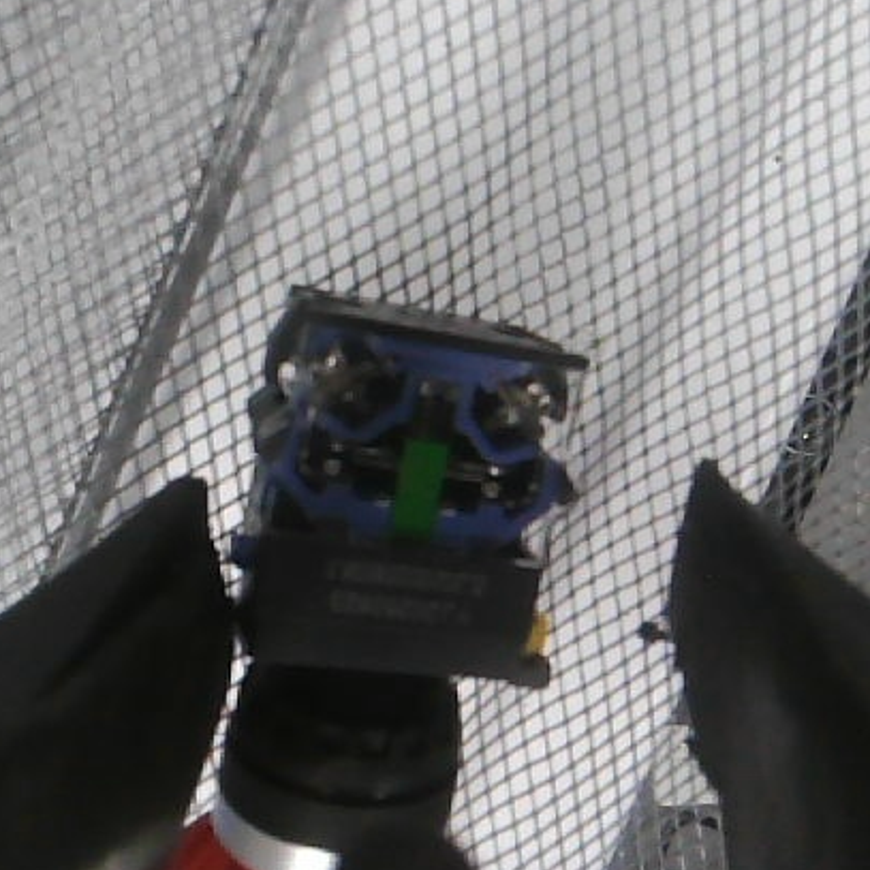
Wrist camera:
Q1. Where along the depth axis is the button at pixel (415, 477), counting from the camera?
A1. It's 4.8 inches away.

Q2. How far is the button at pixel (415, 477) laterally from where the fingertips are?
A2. Probably 0.2 inches to the left.

